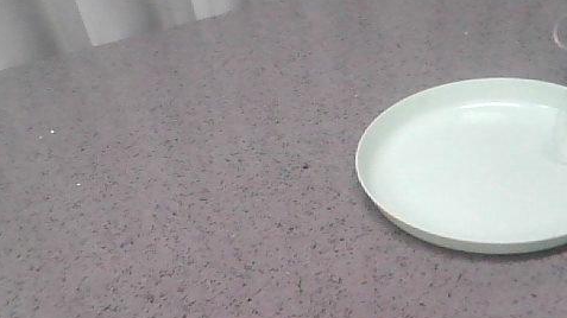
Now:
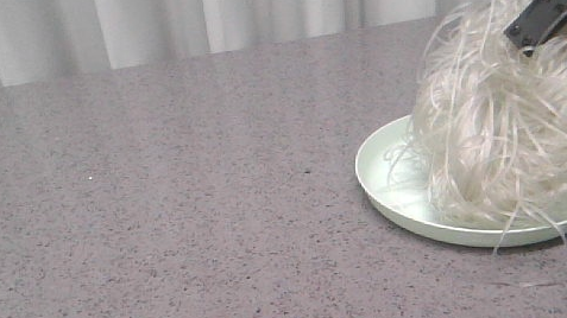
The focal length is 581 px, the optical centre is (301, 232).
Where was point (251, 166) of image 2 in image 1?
[245, 162]
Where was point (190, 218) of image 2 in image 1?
[185, 230]
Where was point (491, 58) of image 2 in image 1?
moved
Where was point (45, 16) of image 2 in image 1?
out of view
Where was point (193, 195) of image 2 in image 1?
[186, 200]
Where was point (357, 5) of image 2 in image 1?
out of view
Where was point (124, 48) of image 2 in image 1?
[103, 22]
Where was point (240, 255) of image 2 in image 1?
[240, 273]
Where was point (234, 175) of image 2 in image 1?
[228, 173]
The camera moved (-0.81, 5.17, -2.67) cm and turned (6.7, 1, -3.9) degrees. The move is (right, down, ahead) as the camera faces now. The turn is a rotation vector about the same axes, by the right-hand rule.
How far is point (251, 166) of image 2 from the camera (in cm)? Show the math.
Match in image 1: (245, 162)
Lens distortion: small
With the camera's turn undone = (245, 162) rotated by (-6.7, -1, 3.9) degrees = (238, 226)
Disparity in y = 226 - 166 = 60 px
Pixels from centre = 226 - 232 = -6 px
Depth = (focal length * move down - pixels from centre * move ahead) / disparity = (581 * 5.17 - (-6) * (-2.67)) / 60 = (3003.77 - 16.02) / 60 = 2987.75 / 60 = 49.8 cm
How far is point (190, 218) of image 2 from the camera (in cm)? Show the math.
Match in image 1: (185, 230)
Lens distortion: small
With the camera's turn undone = (185, 230) rotated by (-6.7, -1, 3.9) degrees = (172, 290)
Disparity in y = 290 - 218 = 72 px
Pixels from centre = 290 - 232 = 58 px
Depth = (focal length * move down - pixels from centre * move ahead) / disparity = (581 * 5.17 - 58 * (-2.67)) / 72 = (3003.77 - (-154.86)) / 72 = 3158.63 / 72 = 43.9 cm
